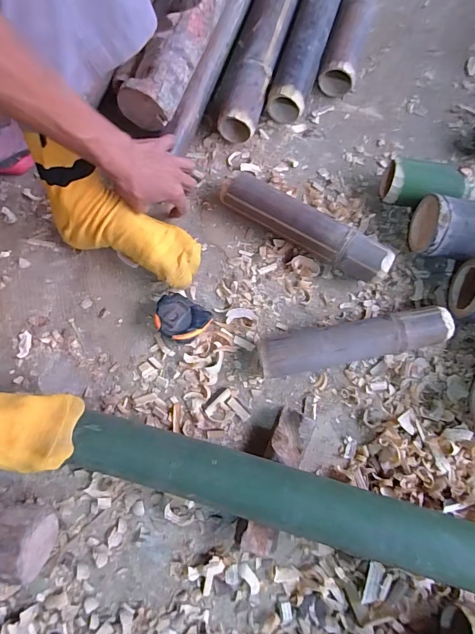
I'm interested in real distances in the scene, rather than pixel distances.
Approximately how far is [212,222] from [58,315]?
254mm

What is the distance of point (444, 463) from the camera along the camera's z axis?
462 mm

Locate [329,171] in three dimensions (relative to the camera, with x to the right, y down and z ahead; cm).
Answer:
(14.1, -22.4, 58.0)

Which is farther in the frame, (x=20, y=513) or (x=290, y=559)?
(x=290, y=559)

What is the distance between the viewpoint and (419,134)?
594 millimetres

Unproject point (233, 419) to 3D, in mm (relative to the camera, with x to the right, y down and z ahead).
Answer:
(-6, 135, 494)

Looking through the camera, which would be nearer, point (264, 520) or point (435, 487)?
point (264, 520)

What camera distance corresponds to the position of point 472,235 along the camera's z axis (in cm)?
47.2

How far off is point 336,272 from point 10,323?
457mm

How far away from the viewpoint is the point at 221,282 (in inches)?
21.23

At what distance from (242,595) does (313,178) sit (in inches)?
22.44

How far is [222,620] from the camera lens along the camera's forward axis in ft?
1.440

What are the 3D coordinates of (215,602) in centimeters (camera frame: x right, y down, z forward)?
(-2.6, 33.6, 44.4)

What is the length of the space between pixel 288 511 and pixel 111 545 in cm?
22.4

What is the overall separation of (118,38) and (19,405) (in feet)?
1.232

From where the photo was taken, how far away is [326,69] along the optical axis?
57.1 centimetres

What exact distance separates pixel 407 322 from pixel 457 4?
1.954 feet

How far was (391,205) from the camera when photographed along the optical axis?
1.850 ft

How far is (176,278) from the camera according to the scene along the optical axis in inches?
19.40

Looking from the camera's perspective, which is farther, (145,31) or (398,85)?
(398,85)

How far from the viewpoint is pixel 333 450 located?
1.612 ft

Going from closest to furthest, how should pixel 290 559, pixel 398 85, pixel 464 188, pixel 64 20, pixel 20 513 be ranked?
pixel 64 20, pixel 20 513, pixel 290 559, pixel 464 188, pixel 398 85

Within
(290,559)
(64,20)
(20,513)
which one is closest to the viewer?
(64,20)
